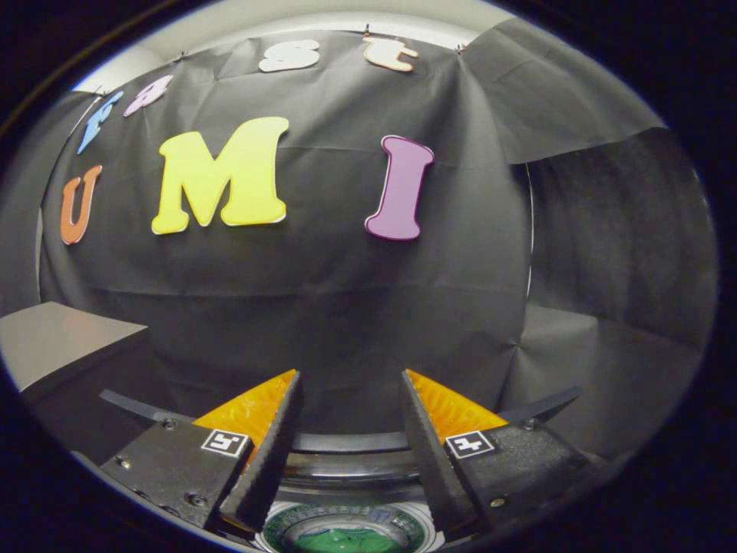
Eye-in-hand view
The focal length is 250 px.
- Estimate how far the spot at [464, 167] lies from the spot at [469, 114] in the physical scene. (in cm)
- roughly 21.6 cm
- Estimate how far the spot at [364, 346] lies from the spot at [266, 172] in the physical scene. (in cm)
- roughly 53.8 cm
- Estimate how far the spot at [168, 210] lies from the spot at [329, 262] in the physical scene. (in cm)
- roughly 44.6 cm
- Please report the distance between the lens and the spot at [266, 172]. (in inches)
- roughly 18.6 in
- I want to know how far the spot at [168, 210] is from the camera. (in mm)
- roughly 436 mm
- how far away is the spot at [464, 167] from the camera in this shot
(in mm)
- roughly 540 mm
